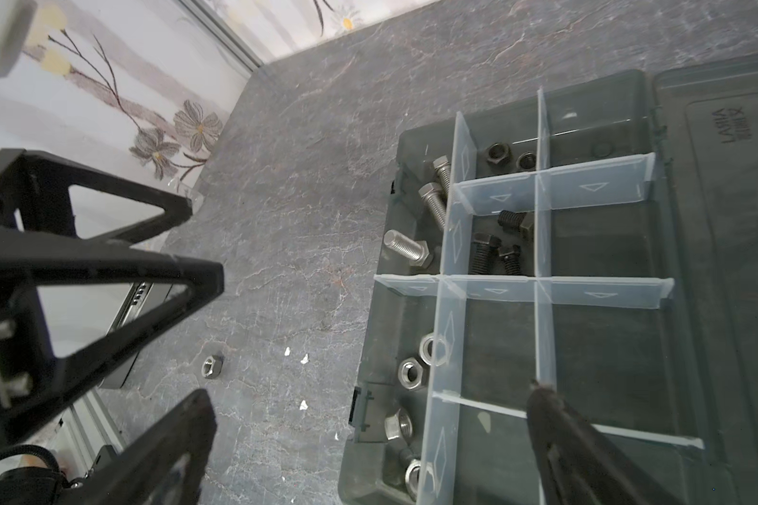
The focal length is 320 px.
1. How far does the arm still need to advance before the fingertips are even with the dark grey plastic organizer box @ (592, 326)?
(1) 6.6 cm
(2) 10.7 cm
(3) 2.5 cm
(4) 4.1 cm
2
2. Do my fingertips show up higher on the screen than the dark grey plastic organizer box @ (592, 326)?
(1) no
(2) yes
1
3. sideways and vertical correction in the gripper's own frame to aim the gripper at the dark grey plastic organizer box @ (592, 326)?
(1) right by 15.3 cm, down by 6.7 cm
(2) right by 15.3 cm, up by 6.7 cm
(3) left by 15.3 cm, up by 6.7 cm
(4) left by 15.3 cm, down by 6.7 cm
1
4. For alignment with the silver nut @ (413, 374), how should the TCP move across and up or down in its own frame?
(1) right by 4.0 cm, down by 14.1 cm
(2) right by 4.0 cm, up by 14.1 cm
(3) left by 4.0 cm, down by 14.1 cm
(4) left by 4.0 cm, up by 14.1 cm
1
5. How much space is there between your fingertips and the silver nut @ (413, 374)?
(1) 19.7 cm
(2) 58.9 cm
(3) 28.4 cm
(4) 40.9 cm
1
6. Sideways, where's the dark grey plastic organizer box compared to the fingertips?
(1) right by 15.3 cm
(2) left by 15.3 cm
1
